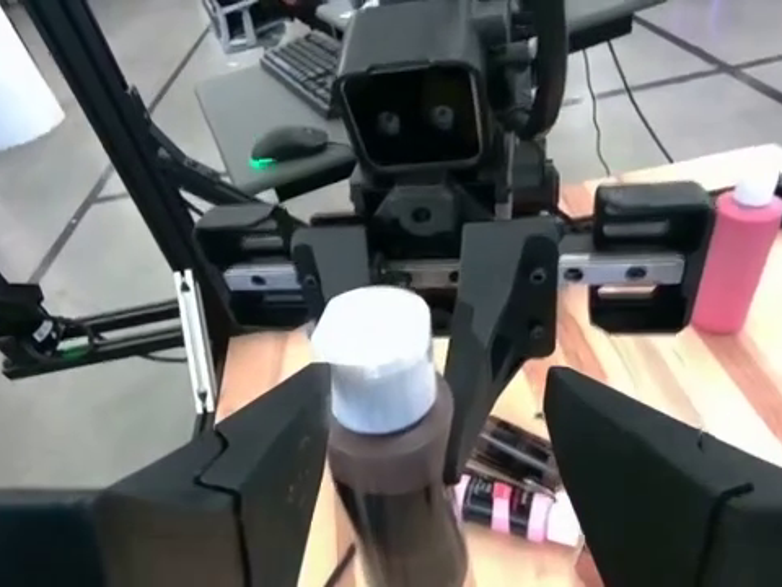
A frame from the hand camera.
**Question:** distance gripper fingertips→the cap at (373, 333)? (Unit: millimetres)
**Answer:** 17 millimetres

